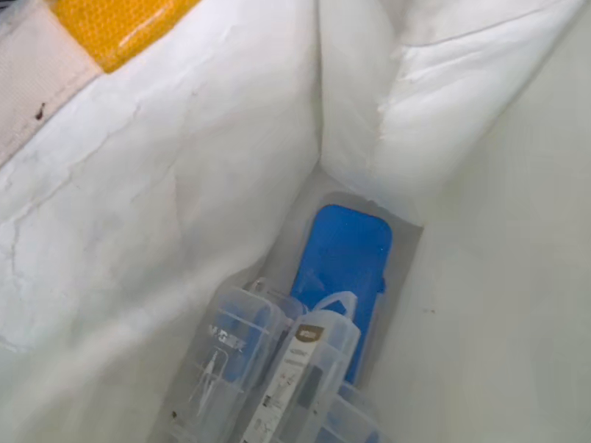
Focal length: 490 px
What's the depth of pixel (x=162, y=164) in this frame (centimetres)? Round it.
20 cm
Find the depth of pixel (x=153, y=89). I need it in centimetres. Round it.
17 cm
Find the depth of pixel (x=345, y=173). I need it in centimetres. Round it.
29 cm
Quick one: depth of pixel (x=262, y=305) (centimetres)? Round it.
25 cm
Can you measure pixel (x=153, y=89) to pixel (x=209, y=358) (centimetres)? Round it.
12 cm
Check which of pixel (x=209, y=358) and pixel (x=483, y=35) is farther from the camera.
pixel (x=209, y=358)
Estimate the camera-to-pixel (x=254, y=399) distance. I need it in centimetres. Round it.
22 cm
